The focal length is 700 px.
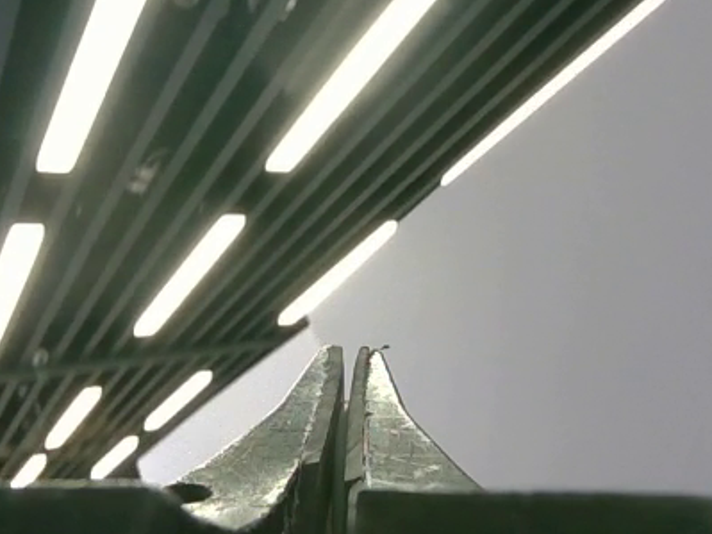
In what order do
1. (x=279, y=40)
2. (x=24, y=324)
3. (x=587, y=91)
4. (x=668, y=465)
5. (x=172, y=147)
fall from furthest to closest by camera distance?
(x=24, y=324) → (x=172, y=147) → (x=279, y=40) → (x=587, y=91) → (x=668, y=465)

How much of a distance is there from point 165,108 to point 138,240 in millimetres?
880

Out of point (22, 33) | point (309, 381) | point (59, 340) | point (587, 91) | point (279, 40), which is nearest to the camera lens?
point (309, 381)

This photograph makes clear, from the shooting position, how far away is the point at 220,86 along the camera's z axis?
2.339m

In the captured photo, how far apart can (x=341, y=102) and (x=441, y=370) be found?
1.697m

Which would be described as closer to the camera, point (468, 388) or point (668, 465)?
point (668, 465)

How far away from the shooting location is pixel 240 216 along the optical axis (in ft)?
10.350

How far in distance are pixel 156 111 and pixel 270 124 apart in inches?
17.29

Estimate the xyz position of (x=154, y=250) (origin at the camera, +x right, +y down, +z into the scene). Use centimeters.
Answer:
(-90.8, -7.1, 318.7)

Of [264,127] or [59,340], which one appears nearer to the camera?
[264,127]

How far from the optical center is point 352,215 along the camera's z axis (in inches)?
138.60

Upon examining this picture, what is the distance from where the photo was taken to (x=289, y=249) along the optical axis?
364.7cm

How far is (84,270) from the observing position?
3134 millimetres

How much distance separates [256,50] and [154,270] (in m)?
1.469

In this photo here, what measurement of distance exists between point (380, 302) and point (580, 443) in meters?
0.455

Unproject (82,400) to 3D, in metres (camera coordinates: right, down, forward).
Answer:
(-1.701, 0.835, 4.386)

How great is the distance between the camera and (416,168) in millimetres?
3281

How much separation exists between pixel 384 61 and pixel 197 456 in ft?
4.812

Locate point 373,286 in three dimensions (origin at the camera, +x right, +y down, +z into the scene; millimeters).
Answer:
(33, 36, 1278)

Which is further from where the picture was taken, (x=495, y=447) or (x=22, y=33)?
(x=22, y=33)

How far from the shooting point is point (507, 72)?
2.795 m

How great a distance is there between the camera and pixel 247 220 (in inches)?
125.75

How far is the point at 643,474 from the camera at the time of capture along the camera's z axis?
0.853 meters
